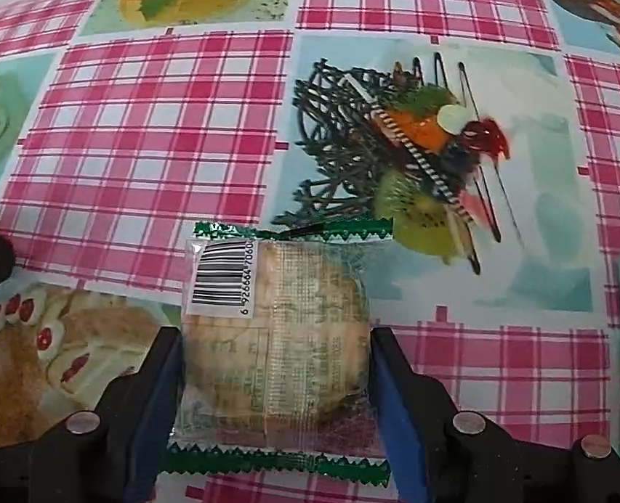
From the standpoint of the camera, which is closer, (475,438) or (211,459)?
(475,438)

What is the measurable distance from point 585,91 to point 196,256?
6.85 inches

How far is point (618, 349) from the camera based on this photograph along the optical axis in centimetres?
12.4

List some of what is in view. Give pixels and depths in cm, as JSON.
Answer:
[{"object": "wrapped round biscuit", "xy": [275, 339], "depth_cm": 10.9}]

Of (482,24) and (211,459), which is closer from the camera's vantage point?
(211,459)

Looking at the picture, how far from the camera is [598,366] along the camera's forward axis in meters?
0.123

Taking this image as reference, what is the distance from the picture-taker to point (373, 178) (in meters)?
0.156

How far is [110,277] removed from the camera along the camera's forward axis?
147mm

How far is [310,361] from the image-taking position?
0.106 meters

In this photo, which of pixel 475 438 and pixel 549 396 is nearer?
pixel 475 438

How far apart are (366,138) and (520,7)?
116 mm

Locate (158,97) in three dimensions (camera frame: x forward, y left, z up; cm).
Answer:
(17.9, 6.6, 6.7)

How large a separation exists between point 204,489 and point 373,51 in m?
0.177

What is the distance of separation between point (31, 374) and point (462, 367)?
145mm

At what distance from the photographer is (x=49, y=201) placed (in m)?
0.164

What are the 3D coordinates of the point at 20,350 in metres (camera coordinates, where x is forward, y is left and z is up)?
(0.137, 0.105, -0.038)

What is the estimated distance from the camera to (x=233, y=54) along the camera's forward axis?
0.183 m

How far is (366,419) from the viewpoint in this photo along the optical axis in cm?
10.9
